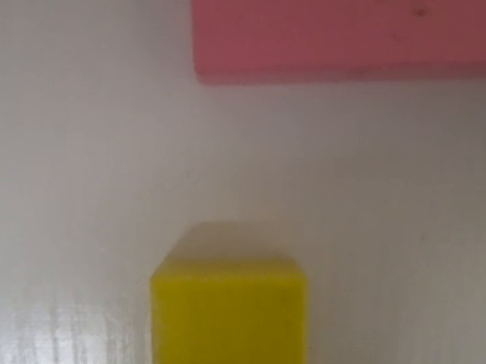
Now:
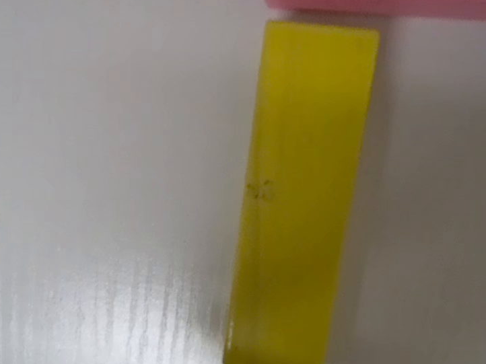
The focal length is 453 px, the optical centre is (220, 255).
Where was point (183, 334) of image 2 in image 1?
out of view
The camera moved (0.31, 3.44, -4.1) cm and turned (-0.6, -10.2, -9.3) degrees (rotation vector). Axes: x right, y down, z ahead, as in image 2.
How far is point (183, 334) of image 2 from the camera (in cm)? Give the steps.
Match in image 1: out of view, so can't triangulate
Depth: about 14.6 cm
